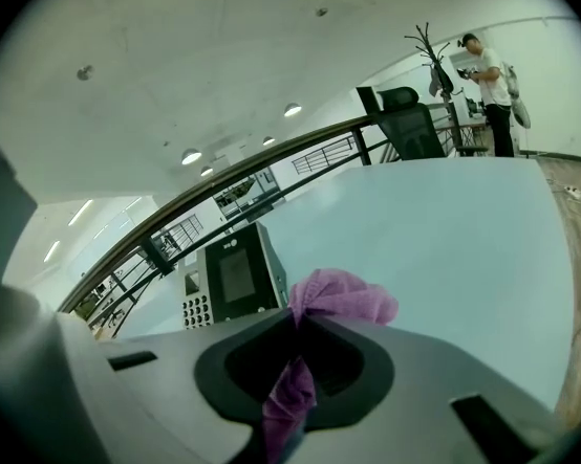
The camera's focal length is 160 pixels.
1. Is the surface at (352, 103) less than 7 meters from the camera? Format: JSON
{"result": true}
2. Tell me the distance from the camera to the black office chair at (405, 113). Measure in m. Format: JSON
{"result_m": 0.77}
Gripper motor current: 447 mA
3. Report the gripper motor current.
447 mA
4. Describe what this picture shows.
A gripper holds a purple cloth over a pale table with a dark keypad device on it, while a person stands near a black office chair and a coat stand in a bright white room.
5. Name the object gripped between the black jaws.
a purple cloth
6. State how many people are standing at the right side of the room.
one
